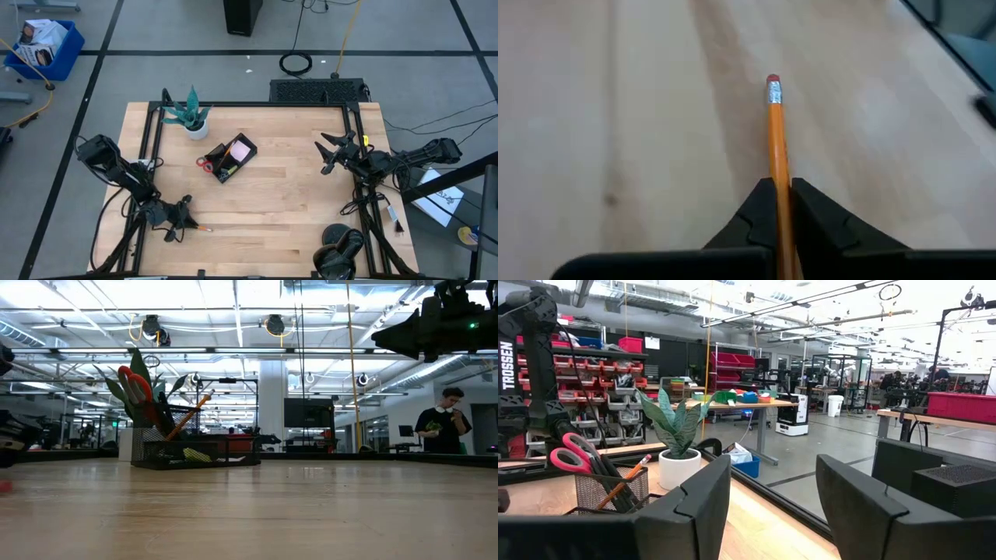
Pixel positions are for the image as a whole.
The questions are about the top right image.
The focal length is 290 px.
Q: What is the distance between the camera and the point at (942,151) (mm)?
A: 146 mm
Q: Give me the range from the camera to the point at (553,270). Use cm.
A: 8.5 cm
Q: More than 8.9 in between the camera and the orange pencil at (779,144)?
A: no
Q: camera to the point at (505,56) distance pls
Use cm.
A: 12.5 cm
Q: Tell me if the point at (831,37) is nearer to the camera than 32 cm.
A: yes
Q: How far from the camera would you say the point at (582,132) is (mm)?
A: 112 mm
